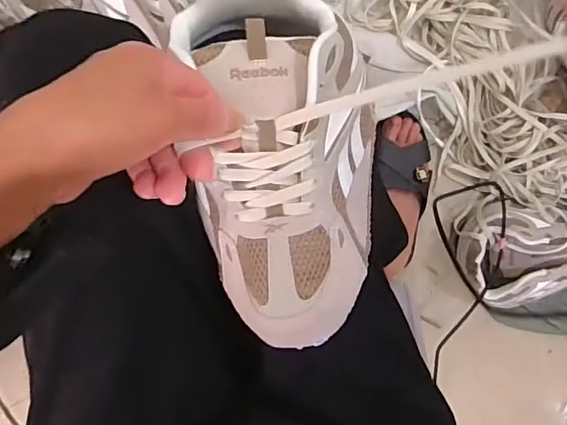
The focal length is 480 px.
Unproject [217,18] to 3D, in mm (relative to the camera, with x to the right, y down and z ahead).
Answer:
(-42, -130, 327)

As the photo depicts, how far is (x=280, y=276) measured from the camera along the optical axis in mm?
315

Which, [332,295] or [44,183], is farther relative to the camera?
[332,295]

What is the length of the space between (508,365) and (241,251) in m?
0.59

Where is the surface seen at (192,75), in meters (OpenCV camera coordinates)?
(-0.047, -0.073, 0.264)

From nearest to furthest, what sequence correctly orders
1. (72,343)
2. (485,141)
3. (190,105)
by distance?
(190,105), (72,343), (485,141)

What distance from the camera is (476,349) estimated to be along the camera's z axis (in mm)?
720

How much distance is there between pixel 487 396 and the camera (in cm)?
73.2

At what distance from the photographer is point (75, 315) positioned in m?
0.32

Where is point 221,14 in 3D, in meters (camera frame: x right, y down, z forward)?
(-0.040, -0.132, 0.326)

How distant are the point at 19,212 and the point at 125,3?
39.6 centimetres

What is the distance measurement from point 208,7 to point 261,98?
7.8cm

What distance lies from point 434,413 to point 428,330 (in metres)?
0.35

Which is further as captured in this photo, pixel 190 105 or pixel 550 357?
pixel 550 357

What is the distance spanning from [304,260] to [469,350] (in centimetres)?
51.9

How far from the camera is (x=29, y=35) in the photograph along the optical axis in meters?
0.31

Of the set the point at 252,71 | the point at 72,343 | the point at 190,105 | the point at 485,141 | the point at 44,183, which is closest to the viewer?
the point at 44,183

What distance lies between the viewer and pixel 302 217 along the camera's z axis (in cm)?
31.3

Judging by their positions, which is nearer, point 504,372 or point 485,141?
point 485,141

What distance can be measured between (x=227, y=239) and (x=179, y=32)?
140 mm

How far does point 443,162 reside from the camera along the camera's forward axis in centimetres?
68.4

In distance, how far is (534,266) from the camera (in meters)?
0.67

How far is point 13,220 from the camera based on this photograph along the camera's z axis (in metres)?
0.22
